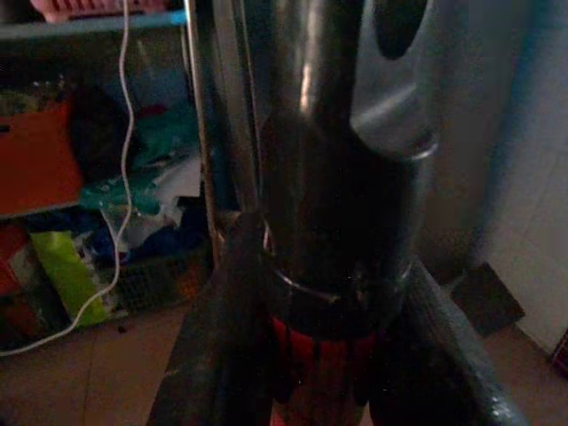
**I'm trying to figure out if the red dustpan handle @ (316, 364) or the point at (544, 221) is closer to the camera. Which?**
The red dustpan handle @ (316, 364), by the look of it.

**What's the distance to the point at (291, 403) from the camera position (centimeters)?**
Depth: 7.0 centimeters.

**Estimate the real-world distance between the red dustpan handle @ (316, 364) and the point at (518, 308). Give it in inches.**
About 43.9 inches.

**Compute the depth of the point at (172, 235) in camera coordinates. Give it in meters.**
The point at (172, 235) sits about 1.002 meters away.

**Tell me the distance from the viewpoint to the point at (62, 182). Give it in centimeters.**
Looks like 80.3 centimeters.

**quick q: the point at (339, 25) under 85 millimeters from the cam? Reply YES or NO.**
YES.

